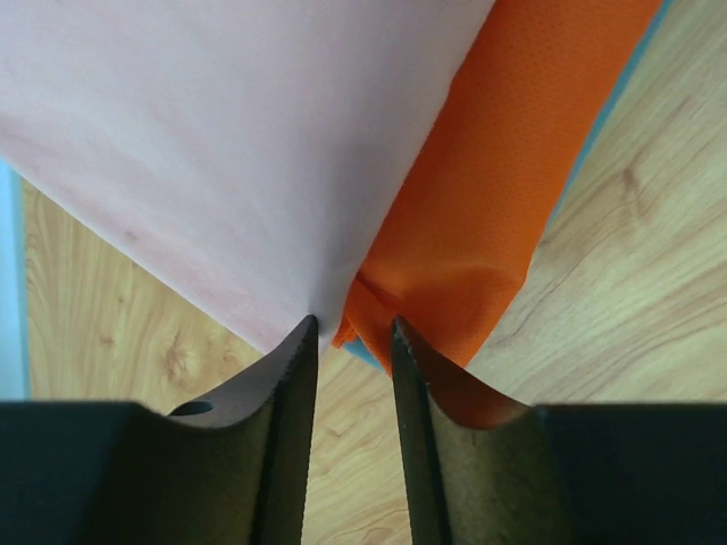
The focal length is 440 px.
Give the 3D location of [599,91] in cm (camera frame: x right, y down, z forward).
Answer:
(6.3, -4.7, 11.5)

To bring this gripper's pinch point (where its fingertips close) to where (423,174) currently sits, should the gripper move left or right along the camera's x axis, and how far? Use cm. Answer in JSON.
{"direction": "right", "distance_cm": 2.1}

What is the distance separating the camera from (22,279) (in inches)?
13.87

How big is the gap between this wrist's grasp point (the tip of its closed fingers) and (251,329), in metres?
0.065

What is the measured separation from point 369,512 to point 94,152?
0.249 metres

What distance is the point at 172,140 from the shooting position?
16.0 cm

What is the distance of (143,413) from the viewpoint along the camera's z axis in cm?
3.5

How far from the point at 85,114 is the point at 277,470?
0.165 meters

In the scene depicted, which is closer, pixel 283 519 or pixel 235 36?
pixel 283 519

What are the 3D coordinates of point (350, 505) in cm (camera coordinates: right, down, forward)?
(-0.5, 15.1, 27.9)

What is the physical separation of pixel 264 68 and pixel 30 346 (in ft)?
1.353

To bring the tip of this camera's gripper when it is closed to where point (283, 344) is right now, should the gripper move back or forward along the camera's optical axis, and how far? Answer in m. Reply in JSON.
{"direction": "back", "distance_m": 0.029}

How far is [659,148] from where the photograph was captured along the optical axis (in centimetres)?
12.7

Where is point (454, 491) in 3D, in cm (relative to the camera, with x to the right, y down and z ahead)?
(1.3, 3.0, 6.0)

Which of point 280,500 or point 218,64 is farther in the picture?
point 218,64

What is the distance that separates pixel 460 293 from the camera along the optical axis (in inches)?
5.69

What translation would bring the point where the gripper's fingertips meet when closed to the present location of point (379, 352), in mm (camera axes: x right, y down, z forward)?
(9, 9, 6)

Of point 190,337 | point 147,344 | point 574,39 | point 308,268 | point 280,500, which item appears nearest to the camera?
point 280,500

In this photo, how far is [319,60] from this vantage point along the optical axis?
0.122 metres

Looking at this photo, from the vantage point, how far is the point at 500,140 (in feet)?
0.398

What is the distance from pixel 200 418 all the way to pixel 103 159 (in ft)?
0.492

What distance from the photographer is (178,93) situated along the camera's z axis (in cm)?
14.9

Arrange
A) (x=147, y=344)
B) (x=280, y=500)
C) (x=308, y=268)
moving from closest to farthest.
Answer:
(x=280, y=500)
(x=308, y=268)
(x=147, y=344)

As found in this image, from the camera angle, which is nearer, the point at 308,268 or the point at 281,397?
the point at 281,397

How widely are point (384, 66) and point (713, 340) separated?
0.448 ft

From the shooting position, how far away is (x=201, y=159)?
159 millimetres

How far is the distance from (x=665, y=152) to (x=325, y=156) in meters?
0.100
